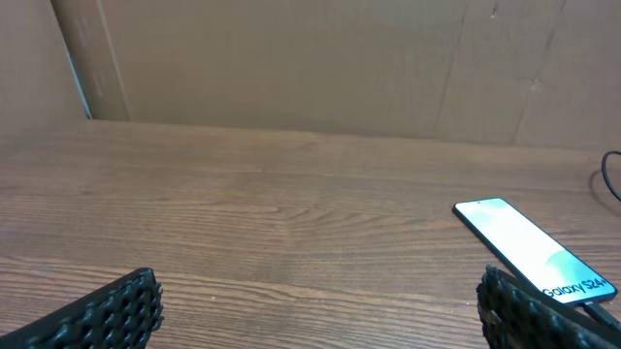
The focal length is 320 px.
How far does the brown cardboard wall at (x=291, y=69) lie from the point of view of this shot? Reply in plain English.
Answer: It's about 59.2 cm away.
